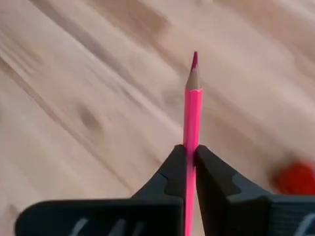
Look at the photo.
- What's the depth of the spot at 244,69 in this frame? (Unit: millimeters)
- I'd estimate 213 mm.
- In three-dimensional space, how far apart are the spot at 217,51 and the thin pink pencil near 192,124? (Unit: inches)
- About 6.1 in, straight-line.
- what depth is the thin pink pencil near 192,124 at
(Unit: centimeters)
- Looks like 9.7 cm.
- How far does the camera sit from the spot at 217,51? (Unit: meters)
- Looks like 0.224 m.
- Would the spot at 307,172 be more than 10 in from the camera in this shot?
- No.
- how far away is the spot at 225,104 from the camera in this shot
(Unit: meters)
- Looks like 0.216 m.
